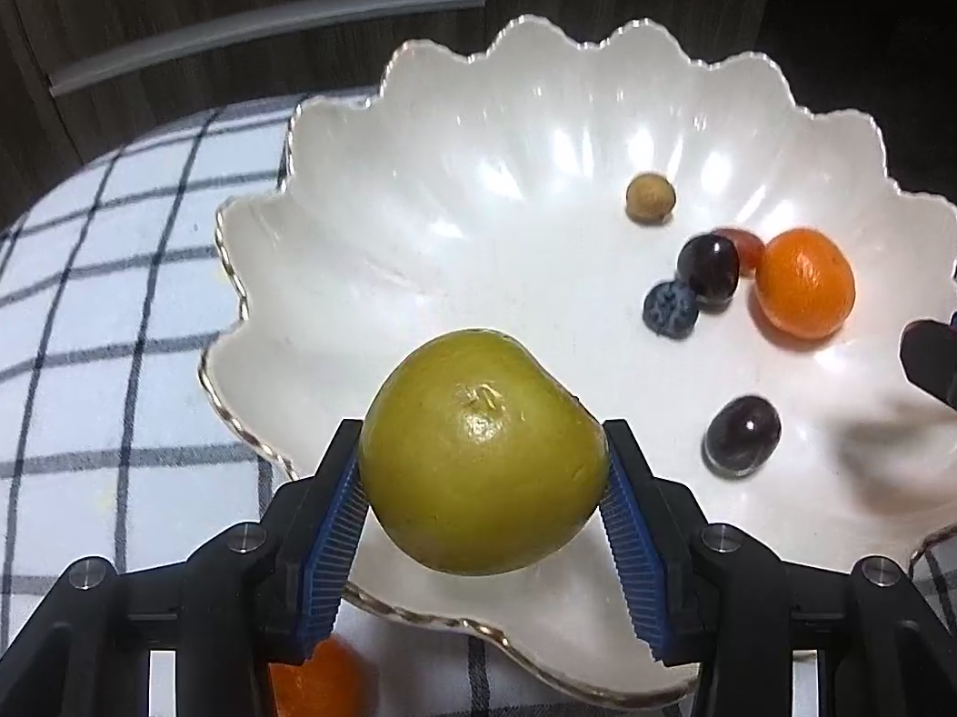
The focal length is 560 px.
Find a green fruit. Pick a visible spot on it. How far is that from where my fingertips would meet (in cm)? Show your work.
Where the fingertips would meet: at (482, 438), depth ≈ 13.1 cm
Green fruit: at (481, 461), depth ≈ 8.6 cm
Ahead = object depth − fingertip depth = 8.6 − 13.1 = -4.5 cm
Right of the fingertips ≈ 0.0 cm
Down from the fingertips ≈ -0.8 cm
Straight-line distance = √(ahead² + right² + down²) = √((-4.5)² + 0.0² + (-0.8)²) = 4.6 cm
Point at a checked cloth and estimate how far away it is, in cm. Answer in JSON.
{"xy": [67, 433], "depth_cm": 18.3}
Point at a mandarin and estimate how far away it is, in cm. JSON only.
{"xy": [804, 276], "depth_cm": 18.9}
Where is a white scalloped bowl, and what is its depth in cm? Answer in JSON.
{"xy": [466, 194], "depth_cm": 25.4}
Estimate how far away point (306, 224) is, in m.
0.201
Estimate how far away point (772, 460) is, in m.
0.177
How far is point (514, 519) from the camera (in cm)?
8.5
